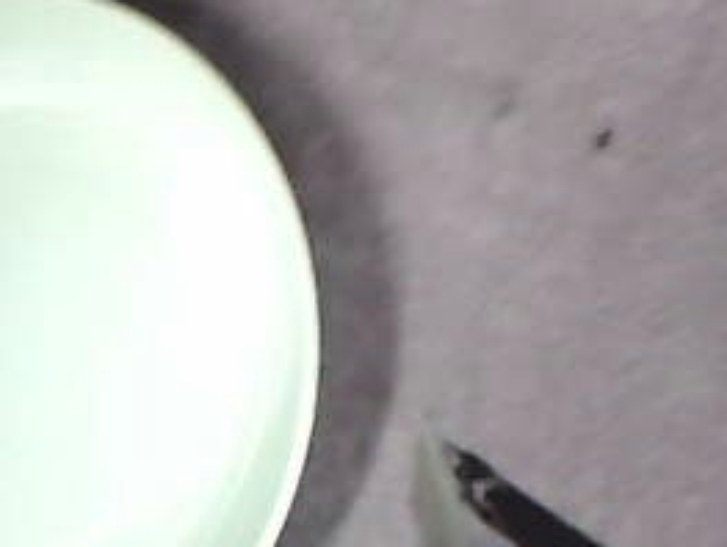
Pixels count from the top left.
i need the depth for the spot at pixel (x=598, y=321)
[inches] 11.5 in, roughly.
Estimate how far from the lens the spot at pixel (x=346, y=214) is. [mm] Approximately 314 mm.
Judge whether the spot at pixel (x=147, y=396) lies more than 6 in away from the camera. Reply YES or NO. YES
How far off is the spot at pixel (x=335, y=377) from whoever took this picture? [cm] About 30.9 cm from the camera.
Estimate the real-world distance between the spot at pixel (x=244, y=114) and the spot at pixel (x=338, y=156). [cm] About 2.8 cm, straight-line.
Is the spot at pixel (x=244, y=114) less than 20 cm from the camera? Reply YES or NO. NO
